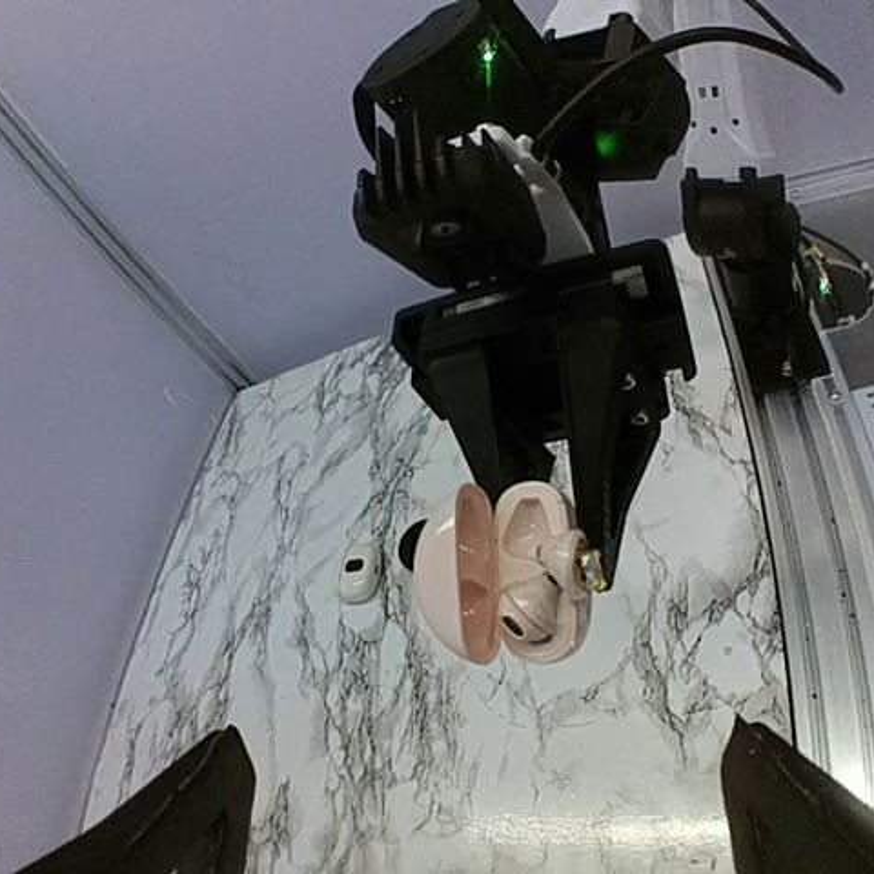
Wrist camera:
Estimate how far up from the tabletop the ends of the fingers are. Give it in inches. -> about 11.4 inches
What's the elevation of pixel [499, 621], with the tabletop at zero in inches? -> about 9.9 inches
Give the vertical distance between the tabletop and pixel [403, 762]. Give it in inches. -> about 0.0 inches
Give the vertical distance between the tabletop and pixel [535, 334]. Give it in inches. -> about 10.5 inches
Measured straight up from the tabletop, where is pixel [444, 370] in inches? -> about 10.7 inches
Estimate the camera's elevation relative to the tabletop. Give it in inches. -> about 15.1 inches
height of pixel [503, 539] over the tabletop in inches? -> about 10.1 inches
